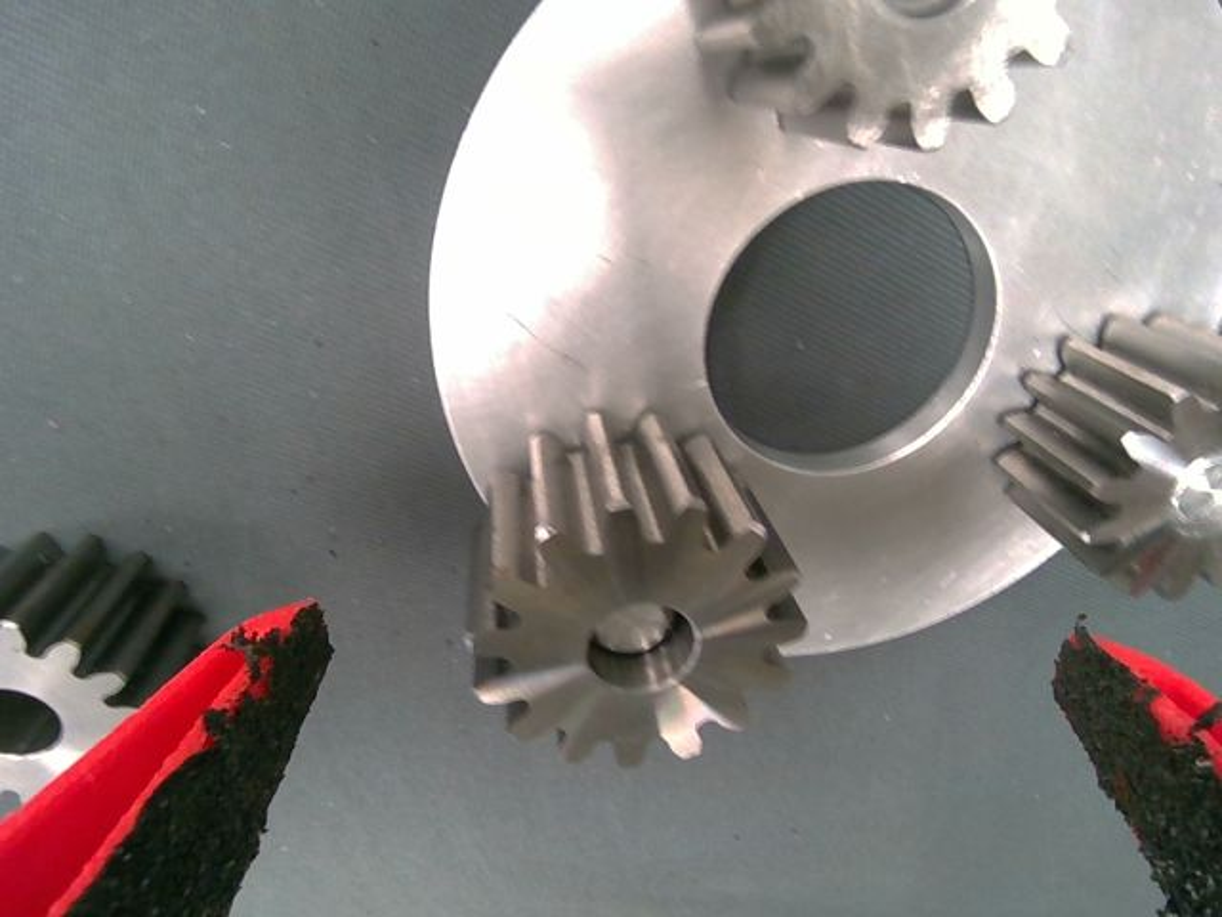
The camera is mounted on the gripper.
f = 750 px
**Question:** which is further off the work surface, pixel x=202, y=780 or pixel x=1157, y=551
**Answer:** Pixel x=202, y=780

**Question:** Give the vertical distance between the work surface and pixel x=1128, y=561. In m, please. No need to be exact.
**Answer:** 0.04 m

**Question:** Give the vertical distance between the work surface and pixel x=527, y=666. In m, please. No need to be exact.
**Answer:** 0.04 m

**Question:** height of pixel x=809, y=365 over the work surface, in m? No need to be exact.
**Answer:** 0.00 m

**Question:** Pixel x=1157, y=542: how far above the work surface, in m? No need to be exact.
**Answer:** 0.04 m

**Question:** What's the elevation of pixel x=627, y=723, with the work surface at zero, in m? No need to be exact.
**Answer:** 0.04 m

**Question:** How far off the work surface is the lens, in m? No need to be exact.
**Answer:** 0.12 m

